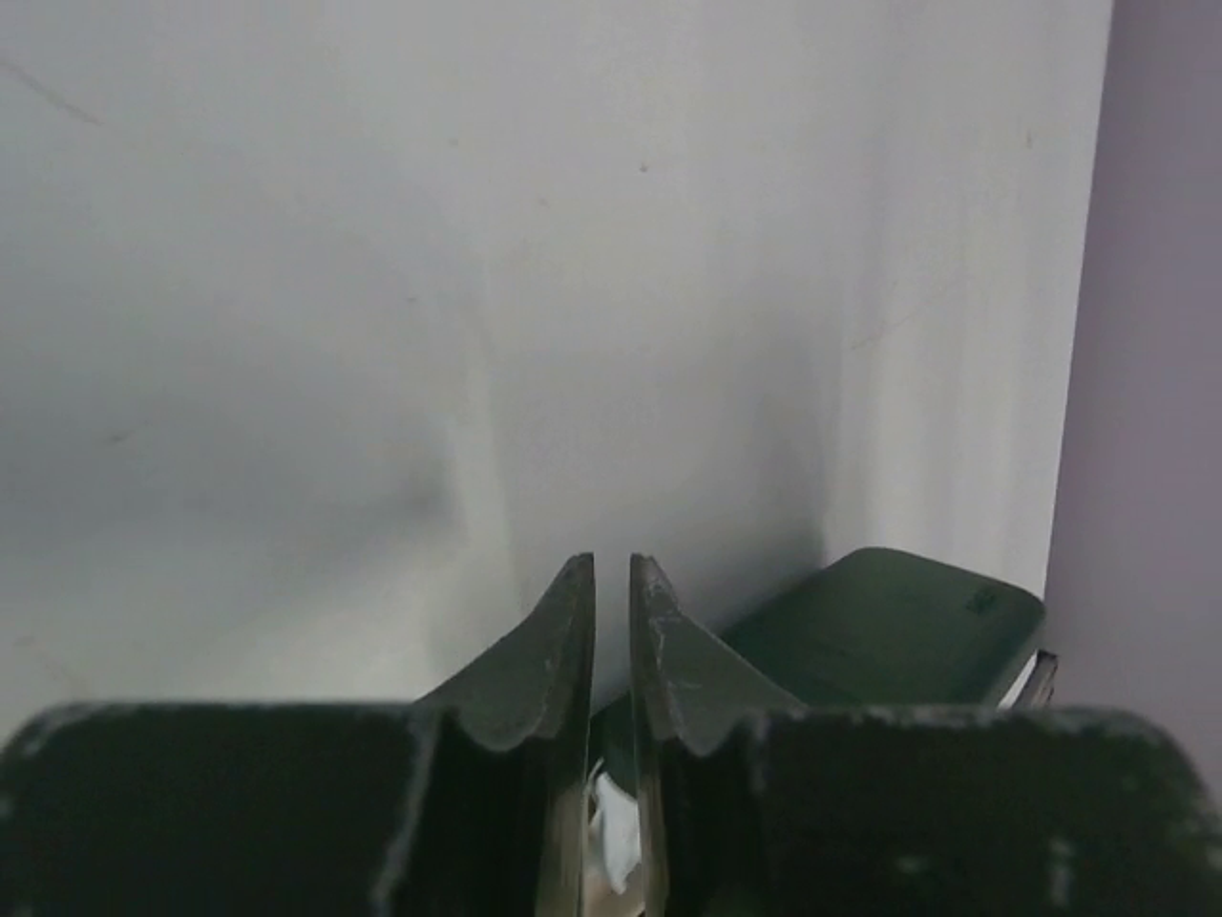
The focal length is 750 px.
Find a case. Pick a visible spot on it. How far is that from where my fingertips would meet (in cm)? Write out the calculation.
Where the fingertips would meet: at (608, 553), depth ≈ 14.9 cm
Case: at (888, 621), depth ≈ 24.2 cm
Ahead = object depth - fingertip depth = 24.2 - 14.9 = 9.3 cm
Right of the fingertips ≈ 9.0 cm
Down from the fingertips ≈ 3.4 cm
Distance = sqrt(ahead^2 + right^2 + down^2) = sqrt(9.3^2 + 9.0^2 + 3.4^2) = 13.4 cm
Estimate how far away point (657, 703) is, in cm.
7.6
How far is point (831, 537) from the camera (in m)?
0.309
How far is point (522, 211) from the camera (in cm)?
16.2
